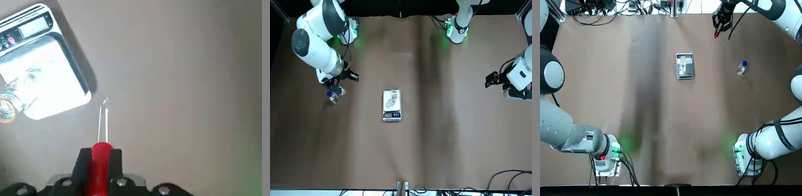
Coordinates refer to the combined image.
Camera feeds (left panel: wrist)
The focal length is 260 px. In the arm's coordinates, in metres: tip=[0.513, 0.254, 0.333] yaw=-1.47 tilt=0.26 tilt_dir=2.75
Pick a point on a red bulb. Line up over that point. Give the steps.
Red bulb: pixel (98, 179)
Where the gripper would land: (133, 42)
Gap right in the image: about 0.003 m
Gap up in the image: about 0.010 m (as if seen from straight overhead; perspective puts the point's pixel below the landing spot)
Image right, in the arm's axes = (cos(yaw), sin(yaw)) = (cos(-1.47), sin(-1.47)) = (0.101, -0.995)
Image up, in the arm's axes = (-sin(yaw), cos(yaw)) = (0.995, 0.101)
Move = gap right * image right + gap up * image up = 0.003 * (0.101, -0.995) + 0.010 * (0.995, 0.101) = (0.010, -0.002) m
Goal = tip + move = (0.513, 0.254) + (0.010, -0.002) = (0.523, 0.252) m
Length of the move = sqrt(0.010^2 + (-0.002)^2) = 0.010 m
Already lined up (within 0.02 m)? 0.010 < 0.02, so yes
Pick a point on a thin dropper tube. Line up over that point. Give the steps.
Thin dropper tube: pixel (102, 124)
Where the gripper would land: (133, 42)
Gap right in the image: about -0.061 m
Gap up in the image: about -0.177 m
Image right, in the arm's axes = (cos(yaw), sin(yaw)) = (cos(-1.47), sin(-1.47)) = (0.101, -0.995)
Image up, in the arm's axes = (-sin(yaw), cos(yaw)) = (0.995, 0.101)
Move = gap right * image right + gap up * image up = -0.061 * (0.101, -0.995) + (-0.177) * (0.995, 0.101) = (-0.182, 0.043) m
Goal = tip + move = (0.513, 0.254) + (-0.182, 0.043) = (0.331, 0.297) m
Length of the move = sqrt((-0.182)^2 + 0.043^2) = 0.187 m
Already lined up (within 0.02 m)? 0.187 >= 0.02, so no
